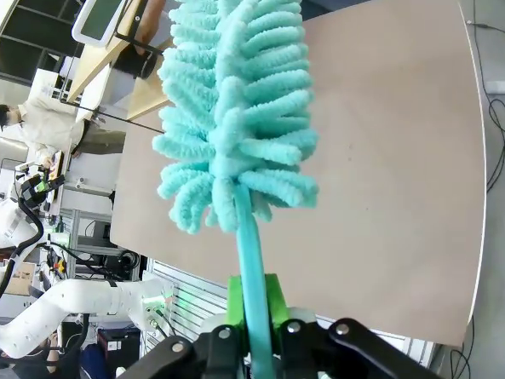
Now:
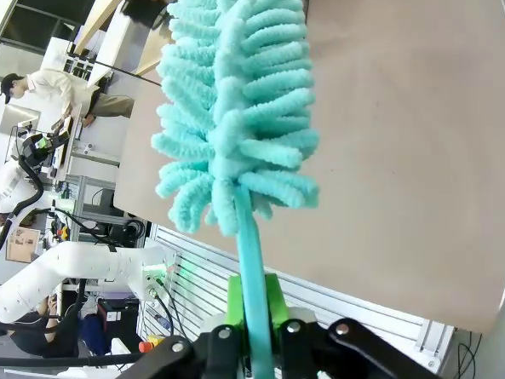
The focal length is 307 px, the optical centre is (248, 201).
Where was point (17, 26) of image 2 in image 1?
[3, 57]
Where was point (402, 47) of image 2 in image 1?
[372, 90]
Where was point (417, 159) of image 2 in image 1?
[388, 196]
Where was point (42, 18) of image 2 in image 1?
[27, 48]
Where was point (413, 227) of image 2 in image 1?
[386, 257]
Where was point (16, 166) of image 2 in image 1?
[15, 207]
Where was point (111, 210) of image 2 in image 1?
[104, 241]
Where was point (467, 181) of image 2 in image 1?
[433, 214]
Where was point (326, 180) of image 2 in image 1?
[307, 218]
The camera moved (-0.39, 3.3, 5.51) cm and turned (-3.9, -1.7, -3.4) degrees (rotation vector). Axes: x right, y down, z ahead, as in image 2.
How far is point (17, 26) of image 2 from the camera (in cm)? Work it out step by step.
In image 1: (3, 57)
Lens distortion: too large to triangulate
Depth ≈ 410.6 cm
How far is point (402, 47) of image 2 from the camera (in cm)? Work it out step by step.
In image 1: (372, 90)
Lens distortion: too large to triangulate
Depth ≈ 39.6 cm
